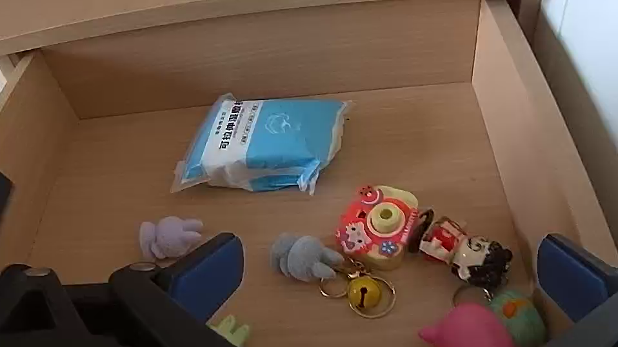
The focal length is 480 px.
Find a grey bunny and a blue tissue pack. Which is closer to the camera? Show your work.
Grey bunny: at (305, 257), depth ≈ 32.4 cm
Blue tissue pack: at (266, 148), depth ≈ 36.5 cm
Depths: 32.4 < 36.5
Closer to the camera: grey bunny
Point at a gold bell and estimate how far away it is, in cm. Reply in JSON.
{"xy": [363, 293], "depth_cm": 31.6}
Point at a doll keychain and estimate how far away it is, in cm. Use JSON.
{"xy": [466, 251], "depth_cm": 31.5}
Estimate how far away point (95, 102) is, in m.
0.454
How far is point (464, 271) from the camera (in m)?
0.310
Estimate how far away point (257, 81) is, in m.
0.462
